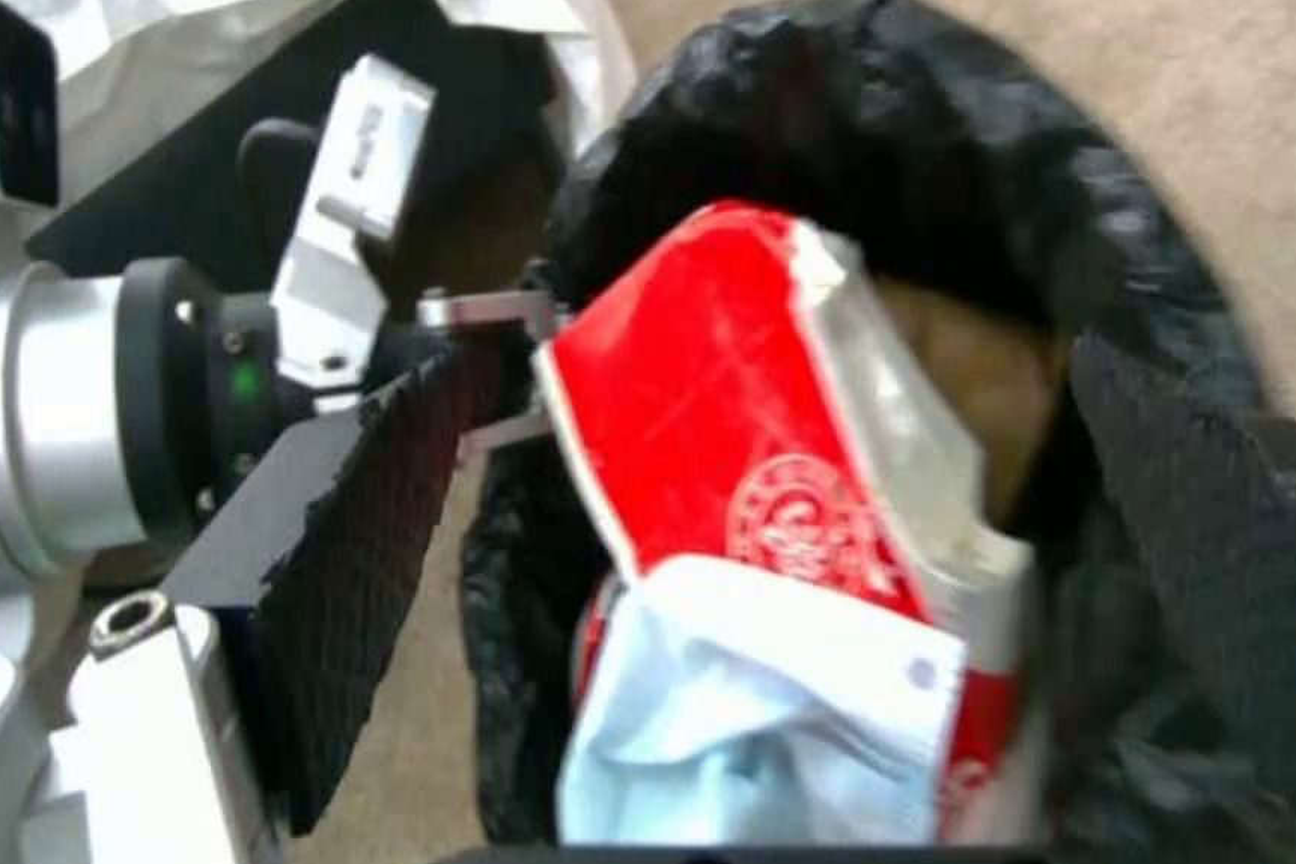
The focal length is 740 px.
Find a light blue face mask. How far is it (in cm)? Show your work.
Location: (763, 709)
Endpoints: (589, 692), (946, 751)
Apparent size = sqrt((946 - 589)^2 + (751 - 692)^2) = 362 px
Real size ≈ 9.5 cm
Distance = focal length * real size / apparent size = 740 * 9.5 / 362 = 19.4 cm
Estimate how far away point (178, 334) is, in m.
0.219
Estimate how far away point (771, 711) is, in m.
0.193
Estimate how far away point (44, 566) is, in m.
0.213
